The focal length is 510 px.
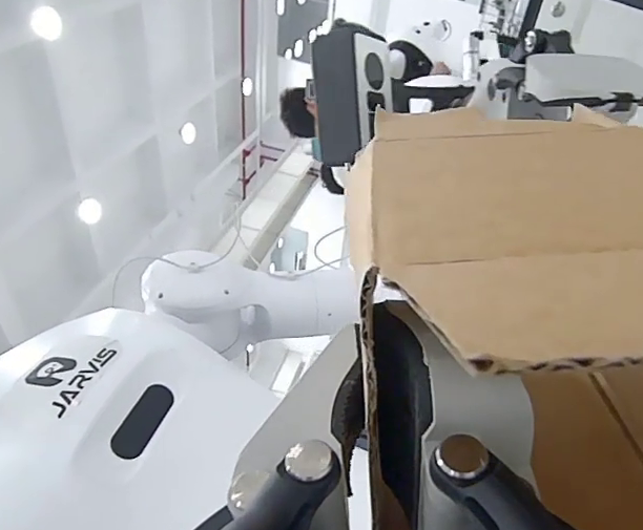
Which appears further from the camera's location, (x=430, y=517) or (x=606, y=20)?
(x=606, y=20)

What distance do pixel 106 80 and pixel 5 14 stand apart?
35.51 inches

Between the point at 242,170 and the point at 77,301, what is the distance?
2895 mm

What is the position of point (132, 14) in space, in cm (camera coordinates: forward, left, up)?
(503.0, 163.7, 216.2)

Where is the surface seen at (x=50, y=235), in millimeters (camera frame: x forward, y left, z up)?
(4436, 2119, 200)

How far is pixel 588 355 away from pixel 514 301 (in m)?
0.016

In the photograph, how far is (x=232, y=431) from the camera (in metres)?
0.435

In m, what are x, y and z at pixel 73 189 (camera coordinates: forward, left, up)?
(4.621, 2.016, 0.582)

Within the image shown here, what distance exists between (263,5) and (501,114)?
6.978 metres

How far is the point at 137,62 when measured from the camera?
16.875ft

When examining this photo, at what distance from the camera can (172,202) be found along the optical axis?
577.6cm

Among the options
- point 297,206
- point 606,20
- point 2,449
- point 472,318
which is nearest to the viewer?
point 472,318

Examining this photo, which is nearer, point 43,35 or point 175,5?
point 43,35

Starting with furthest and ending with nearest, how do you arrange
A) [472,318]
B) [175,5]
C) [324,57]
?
1. [175,5]
2. [324,57]
3. [472,318]

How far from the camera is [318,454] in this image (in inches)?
3.29

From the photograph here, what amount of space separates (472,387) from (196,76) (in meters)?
6.338

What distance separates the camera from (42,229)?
436.7 cm

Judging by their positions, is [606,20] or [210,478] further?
[606,20]

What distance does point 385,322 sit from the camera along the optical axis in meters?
0.109

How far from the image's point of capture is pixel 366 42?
0.277m

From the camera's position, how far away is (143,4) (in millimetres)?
5121

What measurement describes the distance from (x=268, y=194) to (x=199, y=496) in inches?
255.81

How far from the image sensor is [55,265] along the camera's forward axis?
4.497 m
